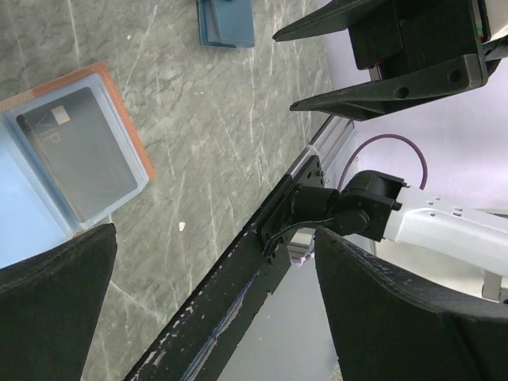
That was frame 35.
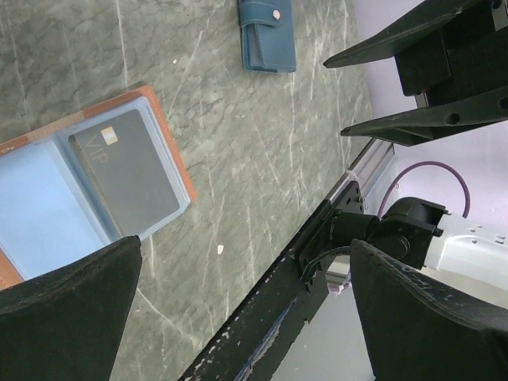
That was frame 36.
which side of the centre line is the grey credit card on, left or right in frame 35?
Left.
